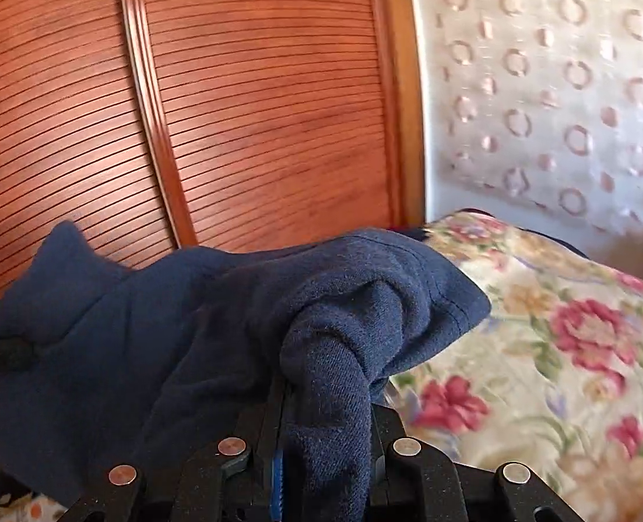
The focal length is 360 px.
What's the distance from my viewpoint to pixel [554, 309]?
roughly 0.748 m
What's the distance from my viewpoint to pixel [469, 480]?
roughly 0.061 m
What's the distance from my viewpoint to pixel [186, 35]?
roughly 0.614 m
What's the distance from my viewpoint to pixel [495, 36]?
roughly 1.358 m
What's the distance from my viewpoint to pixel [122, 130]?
roughly 0.621 m
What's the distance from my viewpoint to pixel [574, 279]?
roughly 0.843 m
